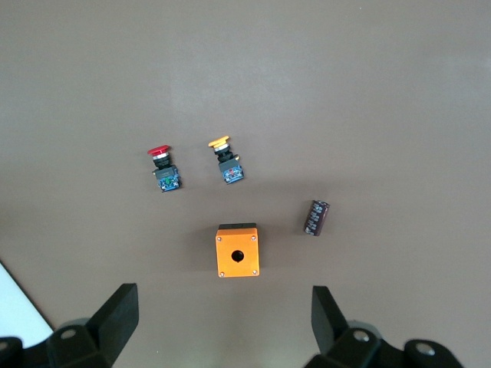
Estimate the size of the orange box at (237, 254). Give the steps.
Actual span: about 9.1 cm
Opposite edges: (236, 224), (238, 276)
Span in pixels = sqrt((238 - 236)^2 + (276 - 224)^2) = 52 px
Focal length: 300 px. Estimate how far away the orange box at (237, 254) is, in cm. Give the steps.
Depth = focal length * actual span / span in pixels = 300 * 9.1 / 52 = 52.5 cm
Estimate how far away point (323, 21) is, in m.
0.494
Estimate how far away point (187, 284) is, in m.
0.589
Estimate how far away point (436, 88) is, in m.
0.515
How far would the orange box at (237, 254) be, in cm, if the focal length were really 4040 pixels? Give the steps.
Depth = focal length * actual span / span in pixels = 4040 * 9.1 / 52 = 707.0 cm
